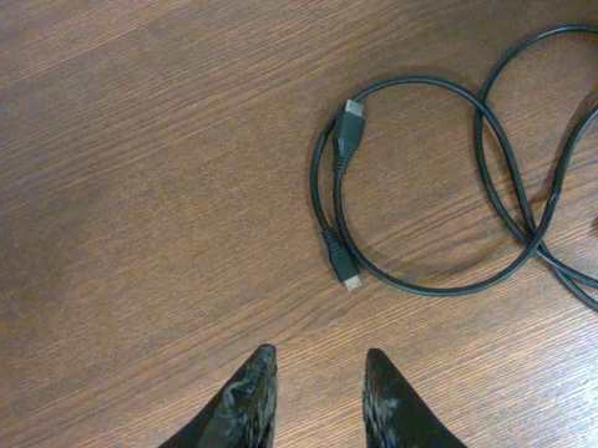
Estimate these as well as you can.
The range from the camera to point (450,196) is 28.2 cm.
The range from the camera to point (161,159) is 31.7 cm.
The range from the camera to point (373,169) is 29.3 cm.
The range from the camera to point (193,210) is 30.8 cm.
The range from the camera to point (44,431) is 30.1 cm.
The range from the camera to point (535,122) is 28.0 cm.
The camera depth at point (425,34) is 30.1 cm.
